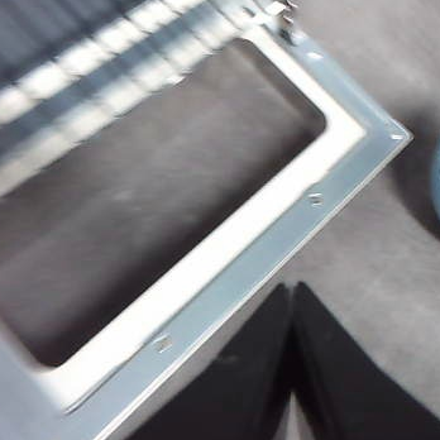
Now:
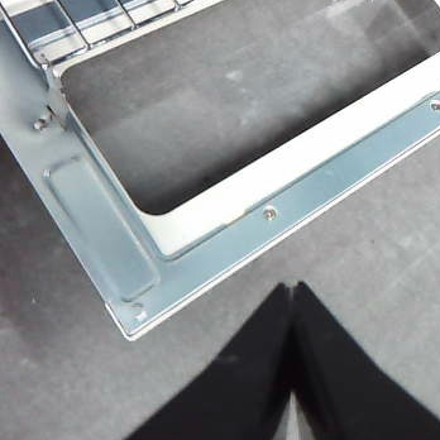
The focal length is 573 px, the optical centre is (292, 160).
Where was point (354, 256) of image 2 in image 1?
hidden
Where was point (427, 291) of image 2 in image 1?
hidden
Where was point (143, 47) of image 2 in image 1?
[28, 186]
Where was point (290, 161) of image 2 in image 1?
[178, 285]
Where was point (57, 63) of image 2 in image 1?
out of view
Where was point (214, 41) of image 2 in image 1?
[99, 164]
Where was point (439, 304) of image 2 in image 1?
hidden
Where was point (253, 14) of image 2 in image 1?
[136, 129]
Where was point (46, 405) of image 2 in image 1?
out of view
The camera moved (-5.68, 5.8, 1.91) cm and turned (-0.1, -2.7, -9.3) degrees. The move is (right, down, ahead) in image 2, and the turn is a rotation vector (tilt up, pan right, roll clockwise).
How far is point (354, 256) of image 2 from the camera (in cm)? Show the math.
In image 1: hidden, so can't triangulate
Estimated depth ≈ 33.6 cm
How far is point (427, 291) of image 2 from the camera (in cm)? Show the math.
In image 1: hidden, so can't triangulate
Estimated depth ≈ 34.1 cm
